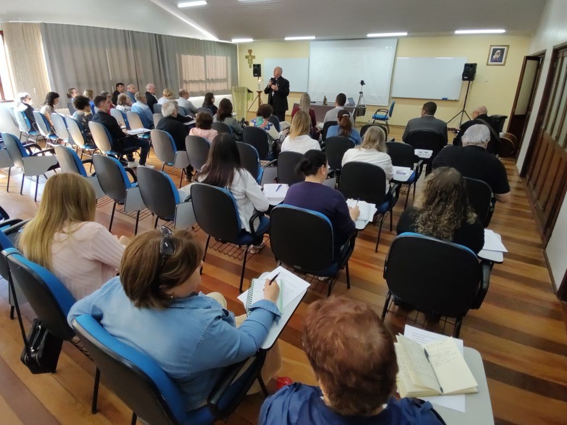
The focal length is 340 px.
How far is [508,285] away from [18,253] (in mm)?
3251

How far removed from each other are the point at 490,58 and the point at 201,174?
9000 millimetres

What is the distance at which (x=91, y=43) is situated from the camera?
26.1 feet

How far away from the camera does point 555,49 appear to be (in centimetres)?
456

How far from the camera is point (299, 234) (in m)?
2.05

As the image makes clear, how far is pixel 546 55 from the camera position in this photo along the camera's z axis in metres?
5.16

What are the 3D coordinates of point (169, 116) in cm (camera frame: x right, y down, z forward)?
(-162, -136, 479)

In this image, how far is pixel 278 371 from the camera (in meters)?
1.88

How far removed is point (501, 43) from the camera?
8.27 meters

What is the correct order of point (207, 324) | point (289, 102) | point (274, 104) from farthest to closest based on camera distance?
point (289, 102)
point (274, 104)
point (207, 324)

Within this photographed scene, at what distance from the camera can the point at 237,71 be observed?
12684 millimetres

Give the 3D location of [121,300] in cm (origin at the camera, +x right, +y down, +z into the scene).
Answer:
(-54, 29, 112)

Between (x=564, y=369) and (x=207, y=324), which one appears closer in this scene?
(x=207, y=324)

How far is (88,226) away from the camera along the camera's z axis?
62.8 inches

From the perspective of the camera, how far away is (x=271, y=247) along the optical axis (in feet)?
7.32

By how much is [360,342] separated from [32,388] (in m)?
1.93

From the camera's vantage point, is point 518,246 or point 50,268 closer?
point 50,268

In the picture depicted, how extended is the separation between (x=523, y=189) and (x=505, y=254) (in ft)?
7.22

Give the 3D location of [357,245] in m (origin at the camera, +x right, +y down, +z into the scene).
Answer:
(0.72, 0.32, 3.28)

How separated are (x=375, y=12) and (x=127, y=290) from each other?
822cm

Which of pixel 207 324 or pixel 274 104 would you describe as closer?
pixel 207 324

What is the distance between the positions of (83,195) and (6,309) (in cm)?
141

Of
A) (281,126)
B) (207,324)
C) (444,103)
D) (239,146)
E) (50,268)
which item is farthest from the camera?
(444,103)
